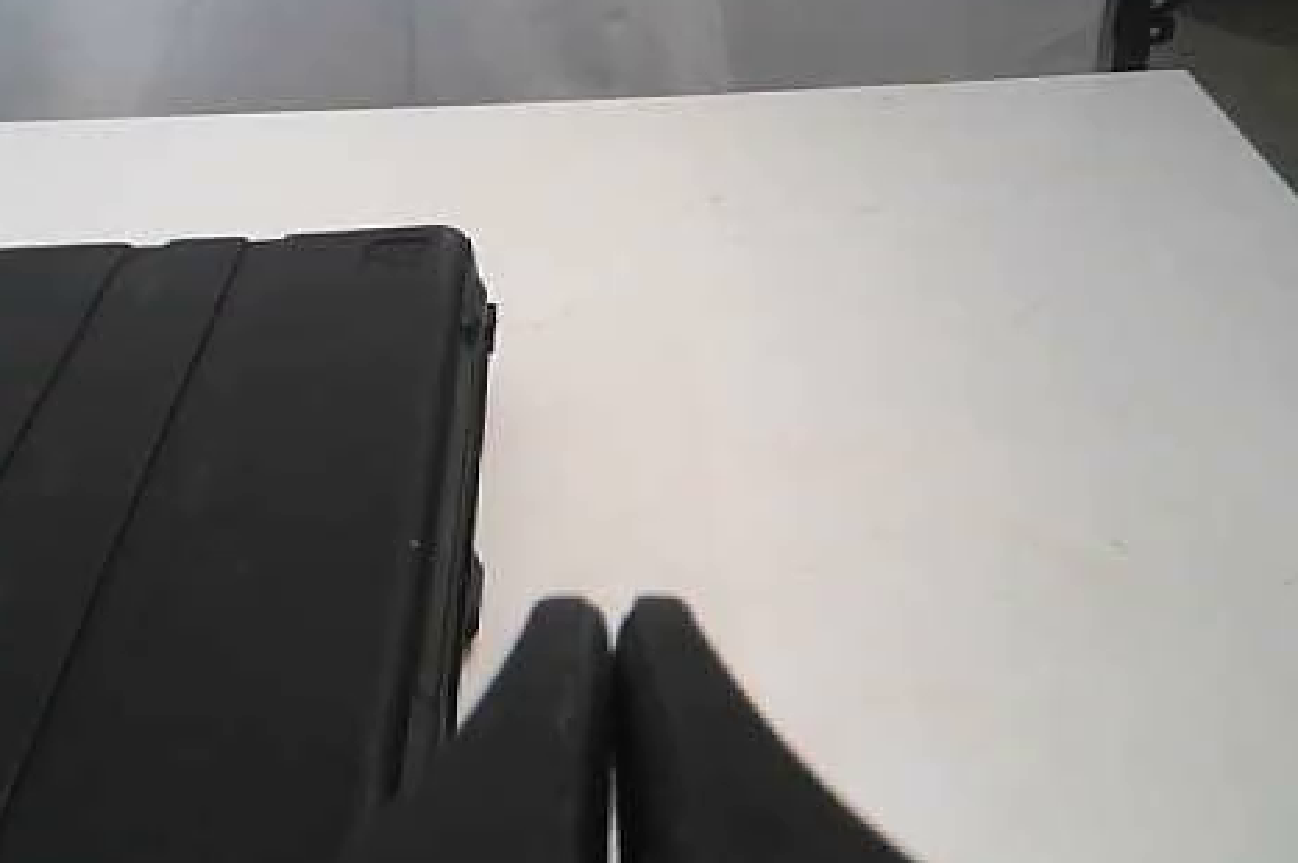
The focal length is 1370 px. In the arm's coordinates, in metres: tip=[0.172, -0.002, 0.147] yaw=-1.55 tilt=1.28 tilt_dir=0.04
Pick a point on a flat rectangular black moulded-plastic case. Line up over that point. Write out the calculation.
Flat rectangular black moulded-plastic case: pixel (68, 566)
Where the gripper would land: below the image
Error right in the image ≈ -0.125 m
Error up in the image ≈ 0.156 m
Image right, in the arm's axes = (cos(yaw), sin(yaw)) = (cos(-1.55), sin(-1.55)) = (0.021, -1.000)
Image up, in the arm's axes = (-sin(yaw), cos(yaw)) = (1.000, 0.021)
Move = error right · image right + error up · image up = -0.125 · (0.021, -1.000) + 0.156 · (1.000, 0.021) = (0.153, 0.128) m
Target = tip + move = (0.172, -0.002) + (0.153, 0.128) = (0.325, 0.126) m
Distance to move = √(0.153² + 0.128²) = 0.199 m
Lined up already (within 0.02 m)? 0.199 ≥ 0.02, so no
